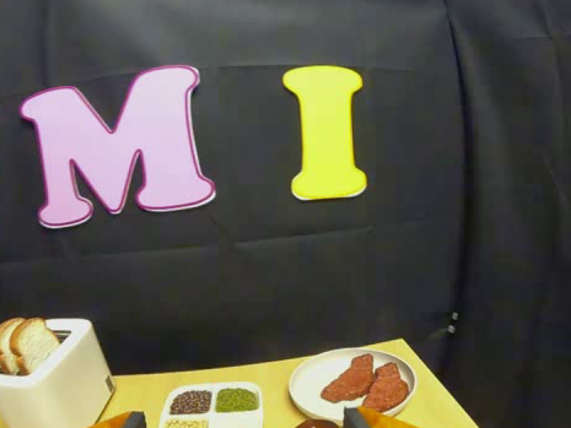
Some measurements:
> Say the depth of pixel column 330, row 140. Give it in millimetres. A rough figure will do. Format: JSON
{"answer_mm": 803}
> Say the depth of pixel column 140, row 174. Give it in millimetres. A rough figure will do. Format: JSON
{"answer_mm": 716}
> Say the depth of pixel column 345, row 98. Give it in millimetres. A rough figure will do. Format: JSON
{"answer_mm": 801}
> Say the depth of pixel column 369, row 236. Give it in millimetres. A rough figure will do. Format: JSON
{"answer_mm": 854}
